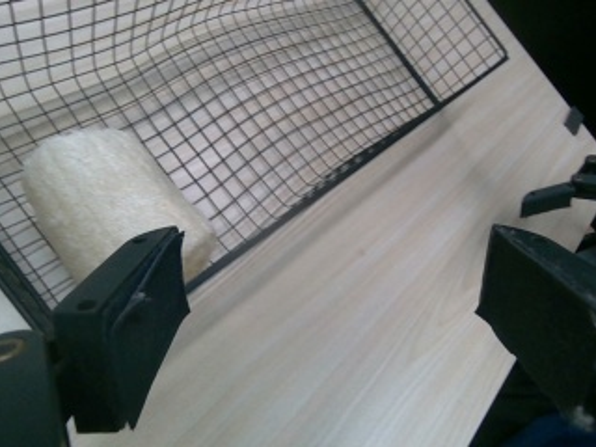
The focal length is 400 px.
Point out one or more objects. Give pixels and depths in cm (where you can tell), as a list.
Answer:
- cream roll (110, 198): 17.0 cm
- wire basket (291, 112)

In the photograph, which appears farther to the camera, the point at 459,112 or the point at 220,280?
the point at 459,112

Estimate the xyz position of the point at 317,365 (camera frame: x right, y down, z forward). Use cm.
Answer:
(1.2, 8.9, 25.1)

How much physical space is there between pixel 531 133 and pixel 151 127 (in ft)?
1.342

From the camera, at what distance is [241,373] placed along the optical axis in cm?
22.9

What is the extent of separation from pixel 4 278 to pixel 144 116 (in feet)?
0.408

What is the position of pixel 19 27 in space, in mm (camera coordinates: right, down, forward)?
(-167, -118, 238)

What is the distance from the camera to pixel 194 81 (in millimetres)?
283

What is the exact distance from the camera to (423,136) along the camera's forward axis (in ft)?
1.208

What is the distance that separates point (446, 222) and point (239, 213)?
183 millimetres

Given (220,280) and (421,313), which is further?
(421,313)

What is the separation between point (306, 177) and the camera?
29.5 centimetres

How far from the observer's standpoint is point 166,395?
209 mm

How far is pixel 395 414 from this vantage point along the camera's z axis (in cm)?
26.3

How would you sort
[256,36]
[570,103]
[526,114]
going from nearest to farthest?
[256,36], [526,114], [570,103]

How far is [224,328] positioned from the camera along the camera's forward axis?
0.234 metres

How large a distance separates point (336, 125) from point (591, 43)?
0.431 meters

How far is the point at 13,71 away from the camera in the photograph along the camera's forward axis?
22.8 cm
